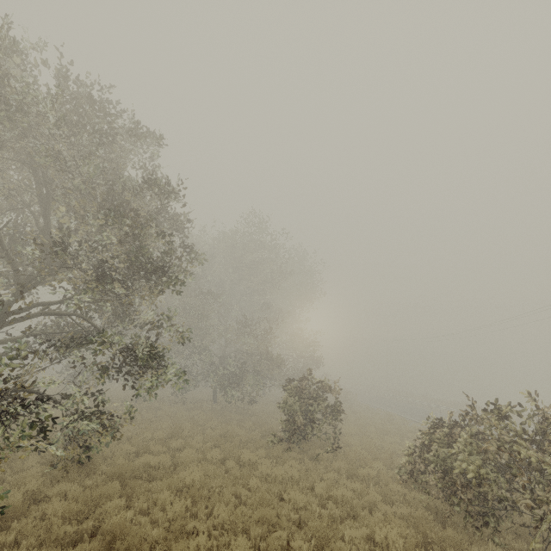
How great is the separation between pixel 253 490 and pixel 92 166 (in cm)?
1021

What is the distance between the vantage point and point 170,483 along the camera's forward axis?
26.9 ft

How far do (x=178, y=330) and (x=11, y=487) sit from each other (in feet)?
18.1

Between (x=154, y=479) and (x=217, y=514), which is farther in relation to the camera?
(x=154, y=479)

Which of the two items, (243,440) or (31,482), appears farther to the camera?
(243,440)

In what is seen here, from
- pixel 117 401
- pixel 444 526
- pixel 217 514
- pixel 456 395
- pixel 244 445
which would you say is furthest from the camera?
pixel 456 395

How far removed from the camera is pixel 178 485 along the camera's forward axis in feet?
26.1

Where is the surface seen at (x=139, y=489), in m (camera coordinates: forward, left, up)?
(7.64, 3.76, -5.94)

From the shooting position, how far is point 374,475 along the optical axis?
396 inches

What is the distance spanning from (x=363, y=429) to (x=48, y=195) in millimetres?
21776

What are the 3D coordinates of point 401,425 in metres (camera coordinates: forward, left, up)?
(21.80, -9.98, -11.89)

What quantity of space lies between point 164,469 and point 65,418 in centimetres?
392

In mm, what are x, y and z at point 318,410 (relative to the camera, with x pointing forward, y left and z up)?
(12750, -1972, -6236)

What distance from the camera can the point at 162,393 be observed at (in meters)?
25.9

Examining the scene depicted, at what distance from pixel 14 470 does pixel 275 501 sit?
7887 millimetres

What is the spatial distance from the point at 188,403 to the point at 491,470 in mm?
20463

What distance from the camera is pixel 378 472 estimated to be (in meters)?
11.1

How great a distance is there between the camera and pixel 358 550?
20.9 feet

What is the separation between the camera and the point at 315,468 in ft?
36.5

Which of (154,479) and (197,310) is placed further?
(197,310)

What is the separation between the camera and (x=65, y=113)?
8023 millimetres

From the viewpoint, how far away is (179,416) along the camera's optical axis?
690 inches

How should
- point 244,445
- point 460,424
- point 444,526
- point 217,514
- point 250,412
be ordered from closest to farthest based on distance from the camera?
1. point 217,514
2. point 444,526
3. point 460,424
4. point 244,445
5. point 250,412
